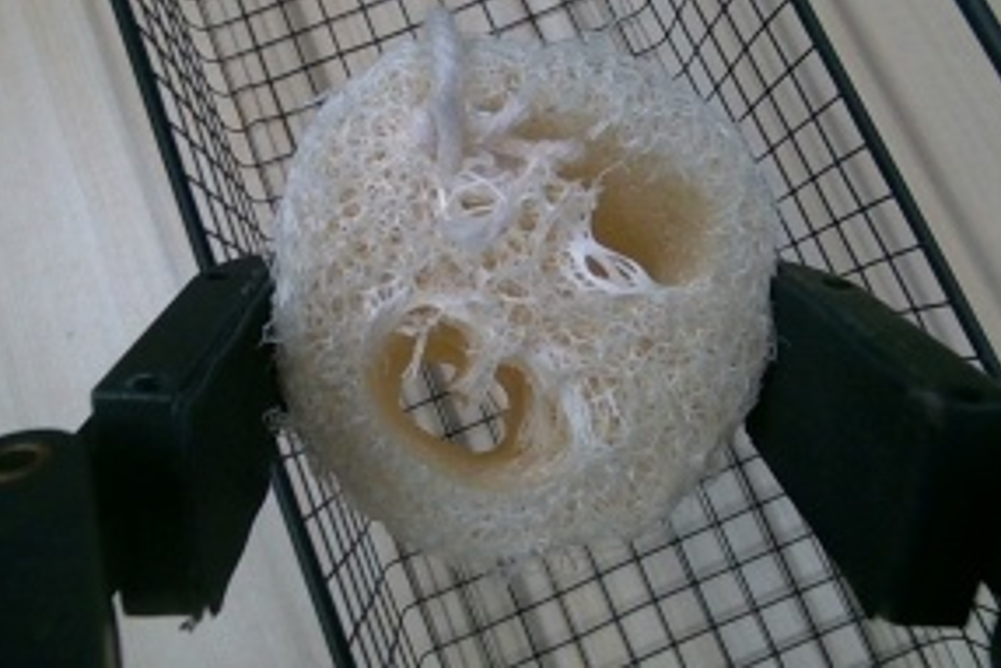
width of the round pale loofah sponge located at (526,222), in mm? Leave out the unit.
50
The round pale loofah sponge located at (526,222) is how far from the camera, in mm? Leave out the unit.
73
